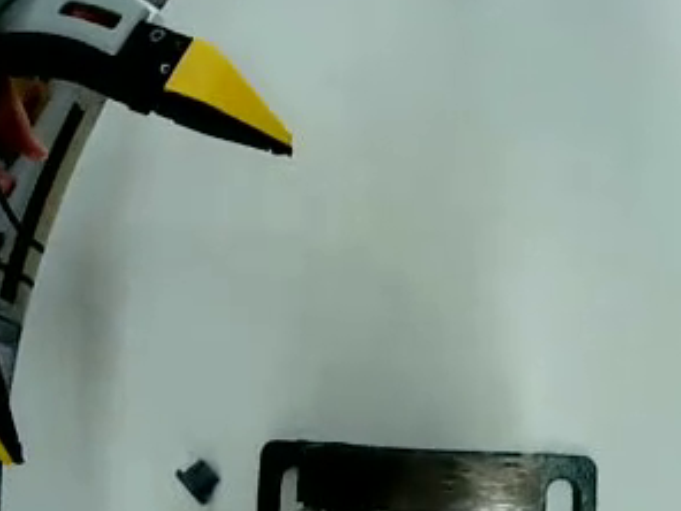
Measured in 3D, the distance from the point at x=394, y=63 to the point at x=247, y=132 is 16 cm.
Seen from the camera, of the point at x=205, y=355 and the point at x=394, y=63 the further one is the point at x=394, y=63.
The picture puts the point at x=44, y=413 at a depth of 23 cm.
